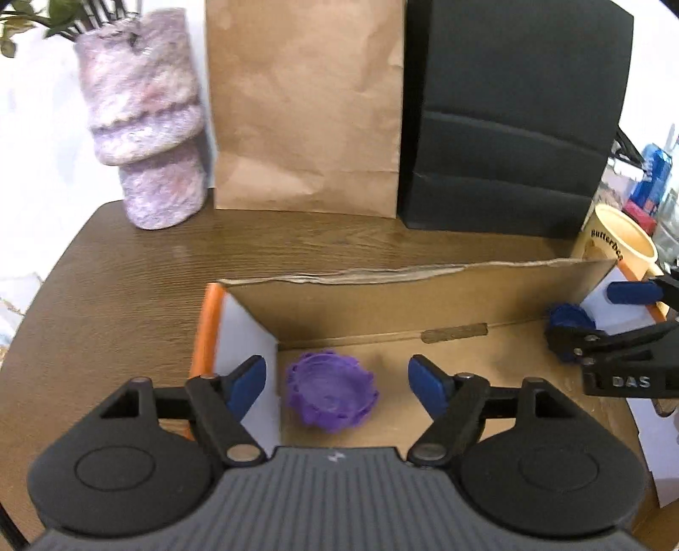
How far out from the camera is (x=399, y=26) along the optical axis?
8.56 inches

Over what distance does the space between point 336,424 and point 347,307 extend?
0.072 metres

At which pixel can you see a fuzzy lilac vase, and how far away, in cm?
(149,127), 23.0 cm

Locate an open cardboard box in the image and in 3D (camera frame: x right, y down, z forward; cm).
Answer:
(382, 297), at (2.8, 0.9, 19.5)

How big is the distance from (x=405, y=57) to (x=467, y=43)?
68mm

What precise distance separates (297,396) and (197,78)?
0.329 m

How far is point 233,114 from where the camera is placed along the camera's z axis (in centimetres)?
28.7

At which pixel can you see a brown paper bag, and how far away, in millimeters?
(306, 106), 272 millimeters

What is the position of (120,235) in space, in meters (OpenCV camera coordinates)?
(-0.260, -0.057, 0.312)

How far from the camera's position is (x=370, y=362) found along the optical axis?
21.0 cm

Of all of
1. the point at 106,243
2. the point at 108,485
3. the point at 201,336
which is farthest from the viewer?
the point at 106,243

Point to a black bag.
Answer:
(518, 115)

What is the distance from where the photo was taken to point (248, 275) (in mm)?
272

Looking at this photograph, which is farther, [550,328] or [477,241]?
[477,241]

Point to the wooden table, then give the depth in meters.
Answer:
(127,276), 0.265 meters

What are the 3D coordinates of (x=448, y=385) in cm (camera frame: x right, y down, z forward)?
(3.9, 3.6, 10.4)

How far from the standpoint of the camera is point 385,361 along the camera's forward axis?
21.2cm

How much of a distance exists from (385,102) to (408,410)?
0.264 m

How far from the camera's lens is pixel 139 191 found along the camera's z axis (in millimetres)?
283

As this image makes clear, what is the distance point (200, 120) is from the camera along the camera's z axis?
0.276 m

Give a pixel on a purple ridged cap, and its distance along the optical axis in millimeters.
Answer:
(331, 394), 171 millimeters

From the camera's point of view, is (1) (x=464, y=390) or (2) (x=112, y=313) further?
(2) (x=112, y=313)

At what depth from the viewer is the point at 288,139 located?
29.5 cm
